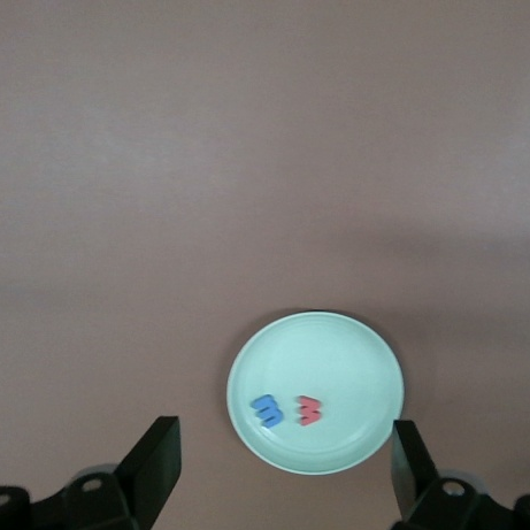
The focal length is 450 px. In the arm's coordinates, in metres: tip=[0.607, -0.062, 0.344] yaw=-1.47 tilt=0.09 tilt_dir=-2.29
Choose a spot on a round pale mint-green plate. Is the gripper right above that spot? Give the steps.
Round pale mint-green plate: at (314, 393)
Spot straight below the gripper: (287, 289)
Error right in the image ~ 0.029 m
Error up in the image ~ -0.126 m
Image right, in the arm's axes = (cos(yaw), sin(yaw)) = (cos(-1.47), sin(-1.47)) = (0.101, -0.995)
Image up, in the arm's axes = (-sin(yaw), cos(yaw)) = (0.995, 0.101)
Move = error right * image right + error up * image up = 0.029 * (0.101, -0.995) + (-0.126) * (0.995, 0.101) = (-0.122, -0.042) m
Goal = tip + move = (0.607, -0.062) + (-0.122, -0.042) = (0.485, -0.104) m
Length of the move = sqrt((-0.122)**2 + (-0.042)**2) = 0.129 m
Lined up (within 0.02 m)? 0.129 >= 0.02, so no
